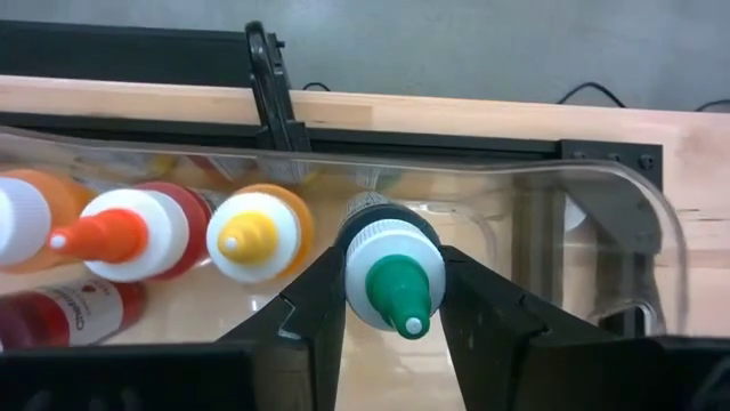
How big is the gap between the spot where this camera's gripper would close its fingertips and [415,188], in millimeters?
106

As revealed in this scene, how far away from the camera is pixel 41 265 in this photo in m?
0.12

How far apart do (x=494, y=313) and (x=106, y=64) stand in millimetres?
657

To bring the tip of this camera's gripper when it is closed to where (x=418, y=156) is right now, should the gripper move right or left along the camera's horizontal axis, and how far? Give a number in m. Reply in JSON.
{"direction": "right", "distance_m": 0.019}

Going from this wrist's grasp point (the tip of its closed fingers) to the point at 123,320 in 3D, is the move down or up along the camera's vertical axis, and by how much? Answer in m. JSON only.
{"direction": "down", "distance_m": 0.037}

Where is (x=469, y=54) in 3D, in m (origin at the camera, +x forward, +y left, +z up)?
(1.106, -0.321, 0.449)

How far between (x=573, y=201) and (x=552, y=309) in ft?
0.51

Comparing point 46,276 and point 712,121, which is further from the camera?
point 712,121

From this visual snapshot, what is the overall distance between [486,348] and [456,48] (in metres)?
1.17

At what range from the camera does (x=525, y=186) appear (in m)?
0.21

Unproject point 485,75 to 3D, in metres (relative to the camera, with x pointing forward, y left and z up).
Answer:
(1.108, -0.369, 0.385)

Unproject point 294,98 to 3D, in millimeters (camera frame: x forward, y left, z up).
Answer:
(210, 38, 60)

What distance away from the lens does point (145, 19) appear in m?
1.04

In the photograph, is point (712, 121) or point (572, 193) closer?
point (572, 193)

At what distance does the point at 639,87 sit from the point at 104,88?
1421 millimetres

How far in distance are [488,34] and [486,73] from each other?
0.12m

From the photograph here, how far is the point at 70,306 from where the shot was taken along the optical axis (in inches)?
5.63

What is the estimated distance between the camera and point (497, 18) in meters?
1.12

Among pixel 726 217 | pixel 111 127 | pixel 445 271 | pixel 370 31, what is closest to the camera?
pixel 445 271

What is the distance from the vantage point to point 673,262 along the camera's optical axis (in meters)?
0.23

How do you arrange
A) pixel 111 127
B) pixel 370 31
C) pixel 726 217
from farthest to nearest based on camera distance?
pixel 370 31 > pixel 726 217 > pixel 111 127

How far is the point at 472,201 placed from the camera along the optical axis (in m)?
0.22

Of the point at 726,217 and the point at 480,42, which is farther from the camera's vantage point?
the point at 480,42

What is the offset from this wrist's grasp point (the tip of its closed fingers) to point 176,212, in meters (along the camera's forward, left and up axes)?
(0.005, 0.068, 0.016)

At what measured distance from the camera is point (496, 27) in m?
1.12

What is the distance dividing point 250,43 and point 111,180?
9.4cm

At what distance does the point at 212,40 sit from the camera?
0.56m
